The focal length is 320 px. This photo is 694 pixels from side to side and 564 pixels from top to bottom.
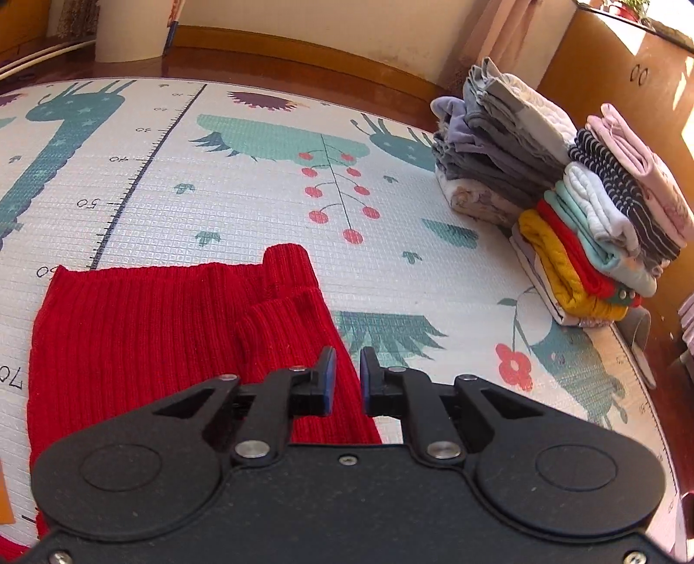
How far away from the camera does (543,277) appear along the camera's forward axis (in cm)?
42.1

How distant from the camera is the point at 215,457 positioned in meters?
0.055

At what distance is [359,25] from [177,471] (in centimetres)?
147.6

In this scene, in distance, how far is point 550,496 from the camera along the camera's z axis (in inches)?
1.58

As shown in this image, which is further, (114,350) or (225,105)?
(225,105)

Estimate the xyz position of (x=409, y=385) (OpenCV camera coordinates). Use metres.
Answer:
(0.018, 0.031, 0.091)

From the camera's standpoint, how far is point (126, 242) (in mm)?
244

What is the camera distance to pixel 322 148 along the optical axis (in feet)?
1.649

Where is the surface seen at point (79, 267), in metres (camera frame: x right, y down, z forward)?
(-0.232, -0.011, 0.207)

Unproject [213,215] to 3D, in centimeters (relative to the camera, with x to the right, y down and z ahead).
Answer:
(-13.8, -6.6, 30.7)

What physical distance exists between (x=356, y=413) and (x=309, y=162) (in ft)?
1.242

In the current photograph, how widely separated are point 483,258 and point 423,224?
0.326ft

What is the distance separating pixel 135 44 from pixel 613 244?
1.312 meters

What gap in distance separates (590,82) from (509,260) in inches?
49.14

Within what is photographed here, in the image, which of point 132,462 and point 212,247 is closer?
point 132,462

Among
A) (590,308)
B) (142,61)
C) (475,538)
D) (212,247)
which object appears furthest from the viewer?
(142,61)

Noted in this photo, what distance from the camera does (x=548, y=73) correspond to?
1116 millimetres

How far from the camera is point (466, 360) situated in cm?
28.7

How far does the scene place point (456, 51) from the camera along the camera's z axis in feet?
3.752

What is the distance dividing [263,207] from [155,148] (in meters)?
0.201

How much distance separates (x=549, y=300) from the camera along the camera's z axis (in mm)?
406

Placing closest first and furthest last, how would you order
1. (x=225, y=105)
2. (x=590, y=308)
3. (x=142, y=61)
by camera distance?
1. (x=590, y=308)
2. (x=225, y=105)
3. (x=142, y=61)

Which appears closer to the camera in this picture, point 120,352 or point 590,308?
point 120,352
